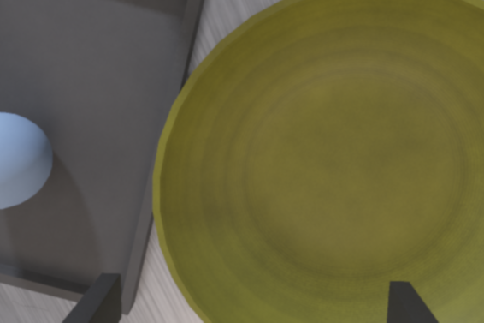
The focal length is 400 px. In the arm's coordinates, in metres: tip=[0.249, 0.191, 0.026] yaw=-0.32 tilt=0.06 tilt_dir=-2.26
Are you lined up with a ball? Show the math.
Ball: at (13, 159)
Going straight down, the gripper lands at: (259, 208)
Gap right in the image ≈ -0.098 m
Gap up in the image ≈ 0.033 m
Image right, in the arm's axes = (cos(yaw), sin(yaw)) = (cos(-0.32), sin(-0.32)) = (0.949, -0.315)
Image up, in the arm's axes = (-sin(yaw), cos(yaw)) = (0.315, 0.949)
Move = gap right × image right + gap up × image up = -0.098 × (0.949, -0.315) + 0.033 × (0.315, 0.949) = (-0.083, 0.062) m
New position = tip + move = (0.249, 0.191) + (-0.083, 0.062) = (0.166, 0.253) m
Distance to move = √((-0.083)² + 0.062²) = 0.104 m
Lined up (within 0.02 m)? 0.104 ≥ 0.02, so no
